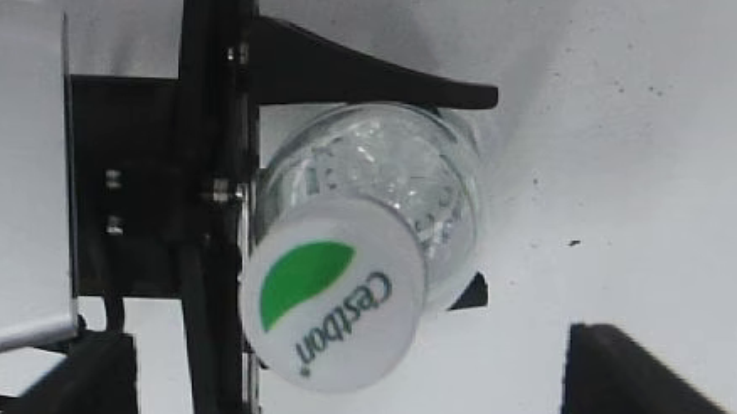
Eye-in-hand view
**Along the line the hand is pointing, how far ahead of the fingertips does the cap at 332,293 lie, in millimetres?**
Approximately 19 millimetres.

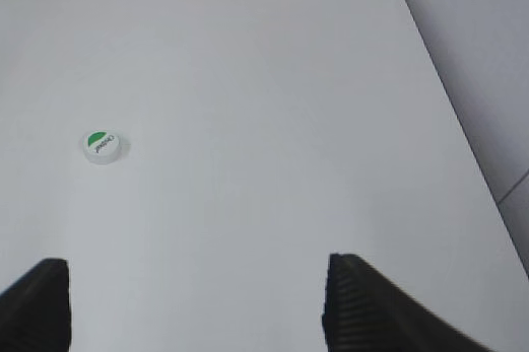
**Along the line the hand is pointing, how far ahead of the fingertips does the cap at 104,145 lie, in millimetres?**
Approximately 307 millimetres.

